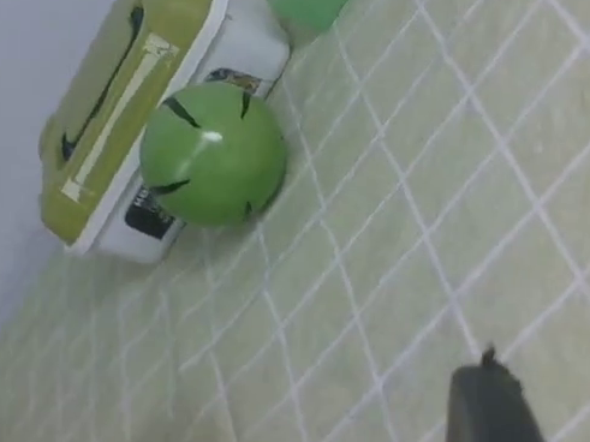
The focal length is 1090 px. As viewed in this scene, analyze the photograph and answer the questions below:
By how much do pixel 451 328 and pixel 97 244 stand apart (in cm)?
28.6

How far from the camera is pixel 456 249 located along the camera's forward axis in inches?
16.12

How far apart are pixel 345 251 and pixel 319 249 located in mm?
22

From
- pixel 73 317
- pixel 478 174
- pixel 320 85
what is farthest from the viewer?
pixel 73 317

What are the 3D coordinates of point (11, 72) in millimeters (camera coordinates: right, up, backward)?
(-208, 109, -781)

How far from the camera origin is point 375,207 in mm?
469

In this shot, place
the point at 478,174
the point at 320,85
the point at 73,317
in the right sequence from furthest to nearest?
the point at 73,317 → the point at 320,85 → the point at 478,174

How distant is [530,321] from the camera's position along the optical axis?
0.364 meters

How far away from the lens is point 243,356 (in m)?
0.519

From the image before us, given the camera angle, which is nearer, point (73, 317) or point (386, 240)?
point (386, 240)

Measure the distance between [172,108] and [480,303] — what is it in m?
0.223

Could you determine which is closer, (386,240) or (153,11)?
(386,240)

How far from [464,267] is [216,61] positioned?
23.9 centimetres

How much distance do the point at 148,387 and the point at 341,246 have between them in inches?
7.09

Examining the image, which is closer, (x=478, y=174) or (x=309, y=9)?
(x=478, y=174)

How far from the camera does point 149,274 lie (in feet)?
2.172

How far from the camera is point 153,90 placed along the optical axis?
22.91 inches

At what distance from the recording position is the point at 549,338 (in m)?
0.355

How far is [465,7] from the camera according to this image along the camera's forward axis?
46.6 centimetres

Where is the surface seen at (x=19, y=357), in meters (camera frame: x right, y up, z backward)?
(-0.211, -0.105, -0.824)

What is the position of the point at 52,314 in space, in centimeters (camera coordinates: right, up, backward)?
(-17.9, -6.9, -79.7)

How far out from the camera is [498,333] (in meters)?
0.374

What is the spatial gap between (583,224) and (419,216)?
0.089 m
